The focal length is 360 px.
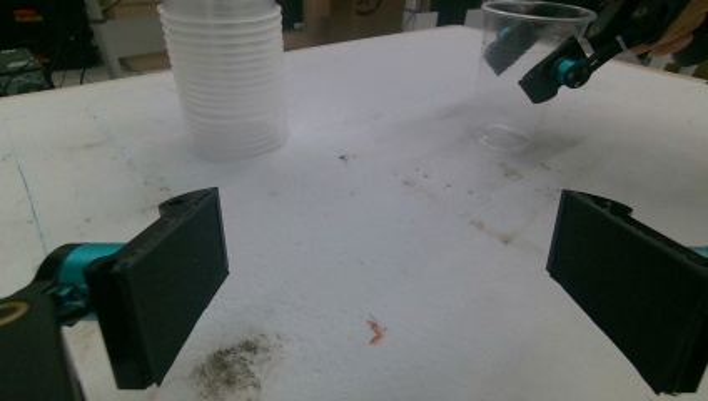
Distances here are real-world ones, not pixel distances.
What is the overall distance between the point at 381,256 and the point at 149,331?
0.128 metres

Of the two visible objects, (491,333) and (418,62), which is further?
(418,62)

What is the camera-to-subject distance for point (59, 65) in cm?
201.5

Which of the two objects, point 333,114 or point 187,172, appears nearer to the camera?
point 187,172

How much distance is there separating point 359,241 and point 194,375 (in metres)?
0.095

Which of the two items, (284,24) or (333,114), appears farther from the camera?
(284,24)

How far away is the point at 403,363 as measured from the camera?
0.137 metres

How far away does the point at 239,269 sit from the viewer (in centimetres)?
17.0

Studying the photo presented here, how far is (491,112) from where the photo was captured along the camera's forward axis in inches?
10.95

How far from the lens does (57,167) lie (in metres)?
0.229

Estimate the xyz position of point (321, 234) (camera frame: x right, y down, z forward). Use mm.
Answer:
(-17, 18, 192)

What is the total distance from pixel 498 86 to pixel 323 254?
0.184 metres

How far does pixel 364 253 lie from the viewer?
0.599ft

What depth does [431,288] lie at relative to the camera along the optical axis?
0.167 meters

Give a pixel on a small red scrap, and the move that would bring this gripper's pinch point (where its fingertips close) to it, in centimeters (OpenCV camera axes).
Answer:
(376, 331), offset (-0.1, 4.6, 3.4)

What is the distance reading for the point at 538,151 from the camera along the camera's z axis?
0.926 ft

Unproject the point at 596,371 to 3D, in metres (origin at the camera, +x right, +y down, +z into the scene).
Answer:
(0.093, 0.066, 0.138)

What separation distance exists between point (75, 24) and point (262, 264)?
2545 millimetres
